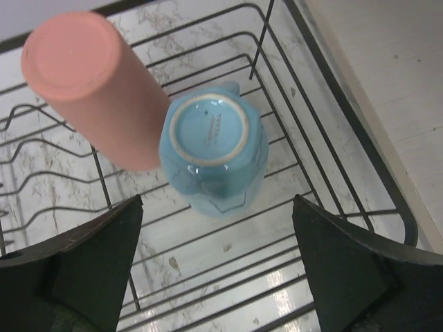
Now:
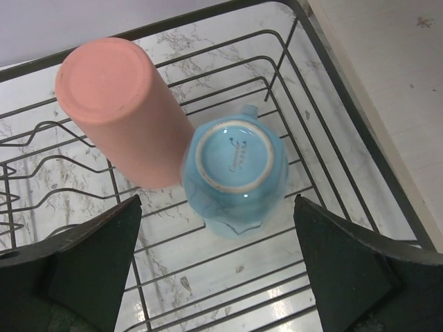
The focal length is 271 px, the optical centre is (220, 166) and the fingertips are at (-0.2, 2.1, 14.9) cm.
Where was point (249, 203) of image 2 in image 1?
[226, 177]
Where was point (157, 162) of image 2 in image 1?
[137, 143]
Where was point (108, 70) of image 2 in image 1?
[75, 44]
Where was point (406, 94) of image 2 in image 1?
[390, 65]
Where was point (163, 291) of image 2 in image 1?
[151, 272]
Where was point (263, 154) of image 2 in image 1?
[238, 126]
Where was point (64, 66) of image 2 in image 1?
[30, 41]
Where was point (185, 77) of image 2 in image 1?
[167, 56]
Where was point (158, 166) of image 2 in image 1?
[139, 146]
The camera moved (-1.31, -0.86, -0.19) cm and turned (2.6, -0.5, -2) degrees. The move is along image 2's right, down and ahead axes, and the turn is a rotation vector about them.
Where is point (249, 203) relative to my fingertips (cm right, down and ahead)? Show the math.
Same point in image 1: (226, 177)
Lens distortion: small
With the camera's turn undone = (226, 177) rotated by (-2.6, 0.5, 2) degrees = (228, 190)
Parallax in x = 228 - 249 = -21 px
Pixels from centre = 228 - 220 = 8 px
Depth = (focal length * move right - pixels from centre * move ahead) / parallax = (271 * (-1.31) - 8 * (-0.19)) / (-21) = (-355.01 - (-1.52)) / (-21) = -353.49 / (-21) = 16.8 cm
Right of the camera = (x - centre x) * depth / focal length = (249 - 220) * 16.8 / 271 = 1.8 cm
Down from the camera = (y - centre y) * depth / focal length = (203 - 166) * 16.8 / 271 = 2.3 cm
From the fingertips = (right, down, depth) - fingertips = (1.8, 2.3, 16.8) - (-0.2, 2.1, 14.9) = (2.0, 0.2, 1.9) cm
Between the fingers? maybe
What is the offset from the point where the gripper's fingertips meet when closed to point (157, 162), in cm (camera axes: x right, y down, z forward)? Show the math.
Same point in image 1: (137, 143)
Lens distortion: small
With the camera's turn undone = (137, 143) rotated by (-2.6, 0.5, 2) degrees = (140, 153)
Parallax in x = 140 - 157 = -17 px
Pixels from centre = 140 - 220 = -80 px
Depth = (focal length * move right - pixels from centre * move ahead) / parallax = (271 * (-1.31) - (-80) * (-0.19)) / (-17) = (-355.01 - 15.2) / (-17) = -370.21 / (-17) = 21.8 cm
Right of the camera = (x - centre x) * depth / focal length = (157 - 220) * 21.8 / 271 = -5.1 cm
Down from the camera = (y - centre y) * depth / focal length = (162 - 166) * 21.8 / 271 = -0.3 cm
From the fingertips = (right, down, depth) - fingertips = (-5.1, -0.3, 21.8) - (-0.2, 2.1, 14.9) = (-4.9, -2.4, 6.9) cm
Between the fingers? no
